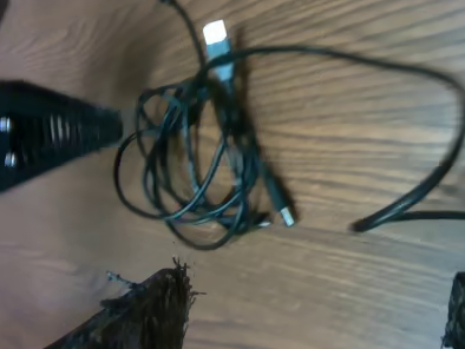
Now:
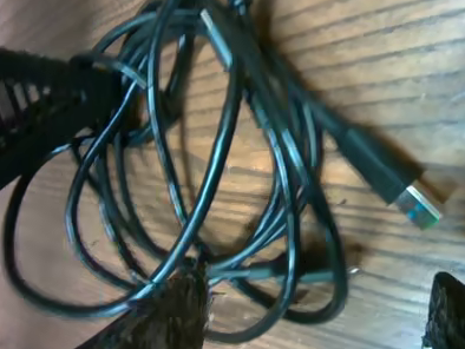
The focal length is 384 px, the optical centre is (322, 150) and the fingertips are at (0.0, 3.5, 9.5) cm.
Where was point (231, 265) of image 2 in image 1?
[216, 213]
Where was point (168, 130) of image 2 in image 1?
[190, 139]
